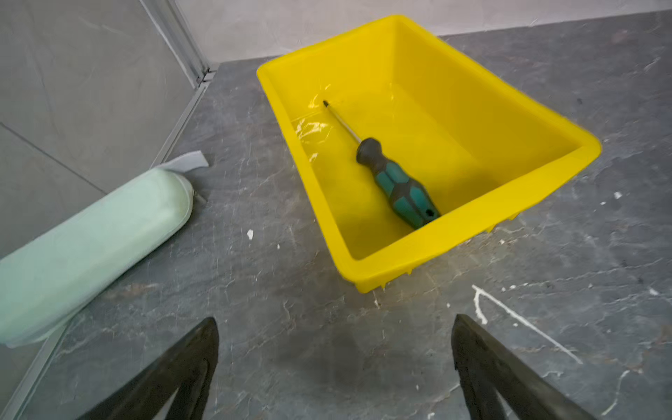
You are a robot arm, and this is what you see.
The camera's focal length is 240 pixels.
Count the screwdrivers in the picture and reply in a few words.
One screwdriver
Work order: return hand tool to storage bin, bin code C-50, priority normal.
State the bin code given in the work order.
Bin code C-50
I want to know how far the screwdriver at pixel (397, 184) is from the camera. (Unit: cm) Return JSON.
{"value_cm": 19.6}
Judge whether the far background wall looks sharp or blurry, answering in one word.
Blurry
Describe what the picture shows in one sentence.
A yellow bin with a green and black screwdriver inside sits on a grey marbled surface, with a pale green rounded object to the left and two dark gripper fingers at the bottom edge.
